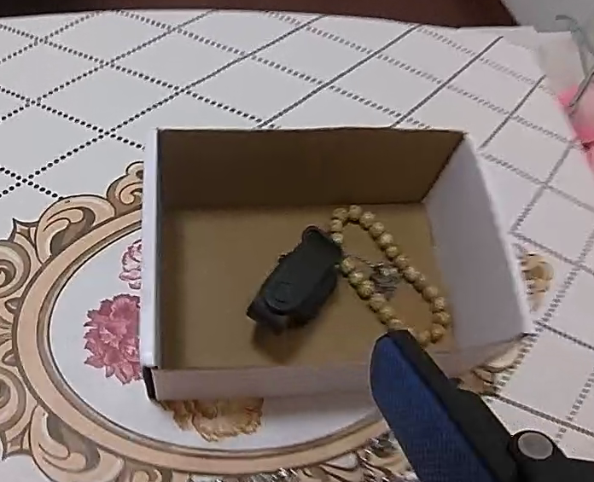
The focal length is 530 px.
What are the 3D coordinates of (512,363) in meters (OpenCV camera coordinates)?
(0.138, 0.077, 0.302)

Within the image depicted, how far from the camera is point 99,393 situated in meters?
0.245

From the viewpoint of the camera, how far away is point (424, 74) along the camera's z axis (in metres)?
0.406

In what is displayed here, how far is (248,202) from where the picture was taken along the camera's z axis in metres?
0.307

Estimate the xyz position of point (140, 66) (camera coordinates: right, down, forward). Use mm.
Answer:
(-111, -128, 354)

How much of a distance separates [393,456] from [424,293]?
0.096m

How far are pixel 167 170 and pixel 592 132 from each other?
78.3cm

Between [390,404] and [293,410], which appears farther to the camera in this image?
[293,410]

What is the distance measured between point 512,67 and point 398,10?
857mm

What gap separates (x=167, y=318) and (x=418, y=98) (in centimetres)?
25.2

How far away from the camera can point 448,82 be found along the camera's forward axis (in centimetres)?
40.8

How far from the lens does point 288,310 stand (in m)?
0.231

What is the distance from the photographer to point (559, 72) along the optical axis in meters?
0.832

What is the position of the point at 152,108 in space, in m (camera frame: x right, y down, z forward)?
(-0.097, -0.090, 0.337)

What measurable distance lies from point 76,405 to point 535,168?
0.358 metres

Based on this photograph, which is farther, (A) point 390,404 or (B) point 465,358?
(B) point 465,358

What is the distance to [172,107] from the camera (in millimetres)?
341

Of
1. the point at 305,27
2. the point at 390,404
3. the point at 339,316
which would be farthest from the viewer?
the point at 305,27

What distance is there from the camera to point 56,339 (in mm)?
253

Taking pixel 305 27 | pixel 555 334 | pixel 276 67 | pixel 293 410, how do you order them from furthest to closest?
pixel 305 27, pixel 276 67, pixel 555 334, pixel 293 410

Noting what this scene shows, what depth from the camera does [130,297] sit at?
0.273 metres

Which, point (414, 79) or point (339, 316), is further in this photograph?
point (414, 79)

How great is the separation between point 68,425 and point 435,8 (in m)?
1.299
